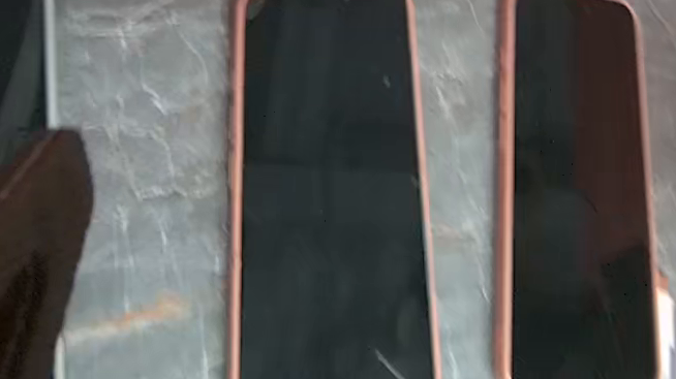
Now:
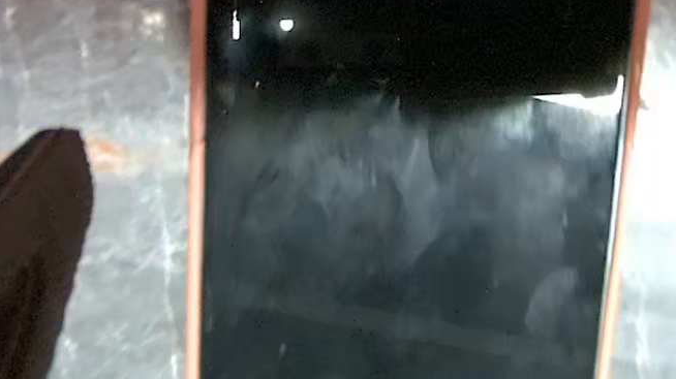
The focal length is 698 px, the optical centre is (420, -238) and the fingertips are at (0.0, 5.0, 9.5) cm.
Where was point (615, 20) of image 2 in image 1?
[412, 172]
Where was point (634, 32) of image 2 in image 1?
[420, 170]
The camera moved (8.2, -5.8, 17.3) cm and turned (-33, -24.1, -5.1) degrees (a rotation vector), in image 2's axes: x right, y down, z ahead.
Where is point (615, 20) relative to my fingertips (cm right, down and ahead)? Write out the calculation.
Match in image 1: (412, 172)
Lens distortion: small, but non-square pixels can throw off triangulation
Estimated depth ≈ 11.9 cm
Right of the camera ≈ 3.3 cm
Down from the camera ≈ 4.1 cm
From the fingertips = (right, down, depth) - fingertips = (3.3, 4.1, 11.9) - (0.0, 5.0, 9.5) = (3.3, -0.9, 2.4) cm
Would the fingertips close on that exact spot? no
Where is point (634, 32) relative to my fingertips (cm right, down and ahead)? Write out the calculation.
Match in image 1: (420, 170)
Lens distortion: small, but non-square pixels can throw off triangulation
Estimated depth ≈ 12.0 cm
Right of the camera ≈ 3.7 cm
Down from the camera ≈ 4.4 cm
From the fingertips = (right, down, depth) - fingertips = (3.7, 4.4, 12.0) - (0.0, 5.0, 9.5) = (3.7, -0.6, 2.5) cm
Would the fingertips close on that exact spot? no
